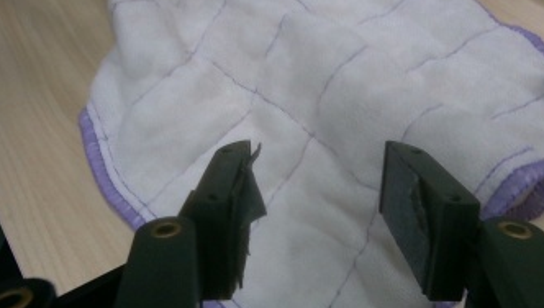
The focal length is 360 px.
camera to the cloth at (331, 71) distance pls
A: 99.9 centimeters B: 29.0 centimeters C: 15.6 centimeters D: 53.9 centimeters
=> C
Hey, which is nearer the camera, the surface at (323, 217) or the surface at (0, 56)?
A: the surface at (0, 56) B: the surface at (323, 217)
=> B
Which one's further back, the surface at (163, 249) or the surface at (441, 138)?
A: the surface at (441, 138) B: the surface at (163, 249)
=> A
From where the camera stands, is the surface at (305, 292) or the surface at (525, 94) closer?
A: the surface at (305, 292) B: the surface at (525, 94)
=> A
Work out how far the surface at (523, 48) is from the camera's viewpoint.
A: 31.9 centimeters B: 18.1 centimeters
=> B
